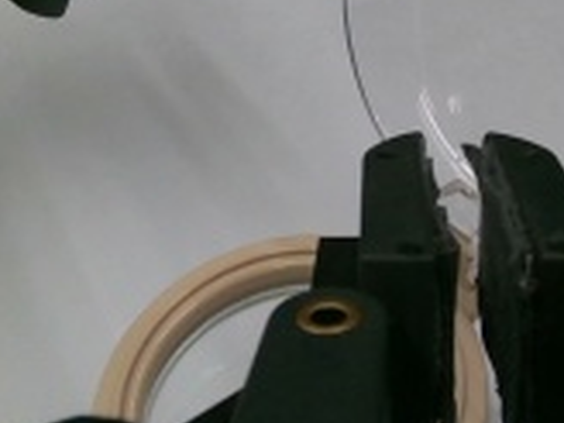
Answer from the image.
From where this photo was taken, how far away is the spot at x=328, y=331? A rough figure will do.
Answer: 7 cm
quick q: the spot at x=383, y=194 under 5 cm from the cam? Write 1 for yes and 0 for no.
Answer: 0
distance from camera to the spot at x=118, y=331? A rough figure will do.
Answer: 29 cm
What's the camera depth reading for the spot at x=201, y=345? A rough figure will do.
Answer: 18 cm
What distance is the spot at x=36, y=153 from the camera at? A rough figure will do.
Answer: 36 cm
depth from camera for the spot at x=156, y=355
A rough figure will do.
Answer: 17 cm
